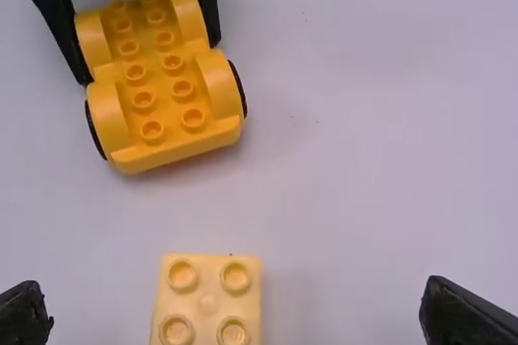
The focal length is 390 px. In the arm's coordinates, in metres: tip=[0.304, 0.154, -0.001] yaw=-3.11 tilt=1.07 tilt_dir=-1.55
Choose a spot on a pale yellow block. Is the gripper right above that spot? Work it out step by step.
Pale yellow block: at (206, 331)
Spot straight below the gripper: (234, 317)
Error right in the image: about -0.008 m
Error up in the image: about -0.004 m
Image right, in the arm's axes = (cos(yaw), sin(yaw)) = (cos(-3.11), sin(-3.11)) = (-1.000, -0.032)
Image up, in the arm's axes = (-sin(yaw), cos(yaw)) = (0.032, -1.000)
Move = error right * image right + error up * image up = -0.008 * (-1.000, -0.032) + (-0.004) * (0.032, -1.000) = (0.008, 0.004) m
New position = tip + move = (0.304, 0.154) + (0.008, 0.004) = (0.312, 0.158) m
Length of the move = sqrt(0.008^2 + 0.004^2) = 0.009 m
Lined up (within 0.02 m)? 0.009 < 0.02, so yes
